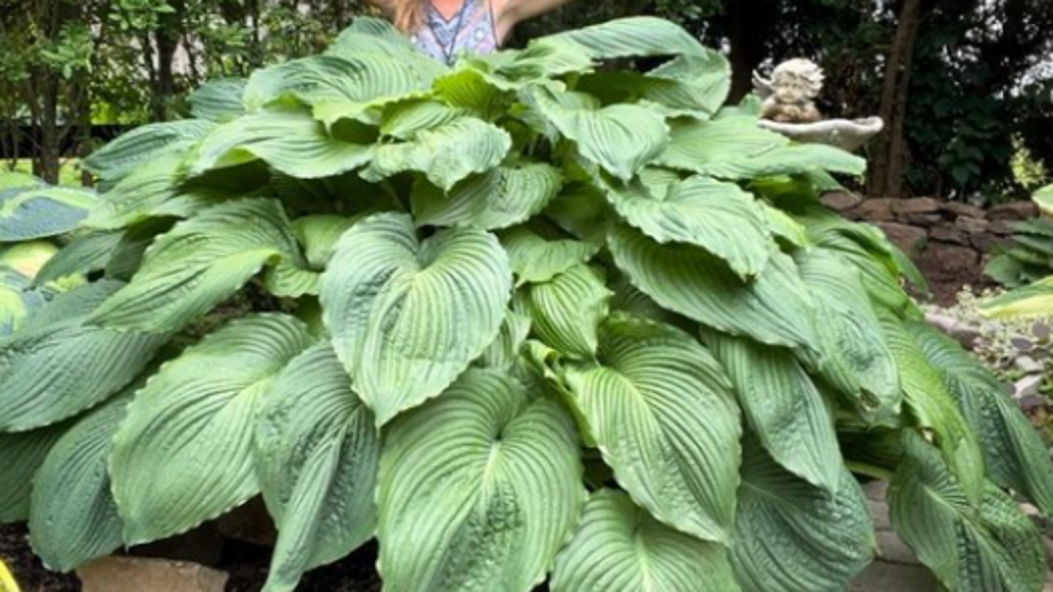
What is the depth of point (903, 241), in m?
5.469
